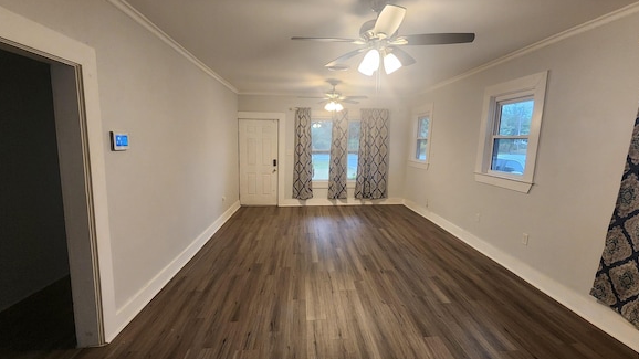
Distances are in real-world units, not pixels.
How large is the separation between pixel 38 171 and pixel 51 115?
0.53 m

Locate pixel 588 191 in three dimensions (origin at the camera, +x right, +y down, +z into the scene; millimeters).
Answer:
(2272, 104, 2277)

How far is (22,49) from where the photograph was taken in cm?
142

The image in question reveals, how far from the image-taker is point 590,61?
2286mm

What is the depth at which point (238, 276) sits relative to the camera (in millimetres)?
2933

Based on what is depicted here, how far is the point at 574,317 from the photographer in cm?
224

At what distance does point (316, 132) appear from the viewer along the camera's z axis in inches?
244

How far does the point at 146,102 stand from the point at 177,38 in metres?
0.82

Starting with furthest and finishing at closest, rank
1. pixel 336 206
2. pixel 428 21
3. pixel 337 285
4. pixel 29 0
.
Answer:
pixel 336 206 > pixel 337 285 > pixel 428 21 > pixel 29 0

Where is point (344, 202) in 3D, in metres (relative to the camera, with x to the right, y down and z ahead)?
(0.57, 0.53, 6.31)

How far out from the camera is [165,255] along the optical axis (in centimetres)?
281

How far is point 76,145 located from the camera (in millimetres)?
1755

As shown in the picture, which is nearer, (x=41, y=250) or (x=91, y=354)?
(x=91, y=354)

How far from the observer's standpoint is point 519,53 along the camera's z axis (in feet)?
9.87

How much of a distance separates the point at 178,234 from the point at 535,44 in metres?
4.23

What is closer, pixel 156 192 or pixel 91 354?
pixel 91 354

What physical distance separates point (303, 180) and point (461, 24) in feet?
14.0

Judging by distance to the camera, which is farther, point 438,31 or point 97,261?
point 438,31

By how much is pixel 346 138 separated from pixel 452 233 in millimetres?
2916

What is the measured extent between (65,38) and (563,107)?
379cm

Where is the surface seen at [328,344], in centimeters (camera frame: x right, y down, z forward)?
(7, 117, 196)

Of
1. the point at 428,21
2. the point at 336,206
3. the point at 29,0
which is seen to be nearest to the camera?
the point at 29,0

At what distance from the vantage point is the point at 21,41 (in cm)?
138
